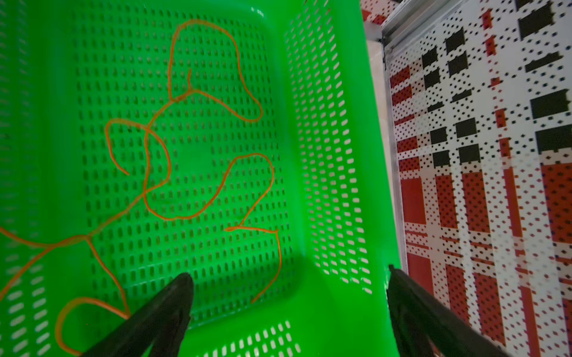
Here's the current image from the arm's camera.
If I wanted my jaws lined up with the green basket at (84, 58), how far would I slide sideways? Looks like 170 millimeters left.
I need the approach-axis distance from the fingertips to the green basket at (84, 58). Something like 131 millimeters.
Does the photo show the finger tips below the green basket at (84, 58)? Yes.
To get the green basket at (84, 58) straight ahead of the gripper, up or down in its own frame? Shift up.
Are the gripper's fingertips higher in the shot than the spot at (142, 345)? Yes.
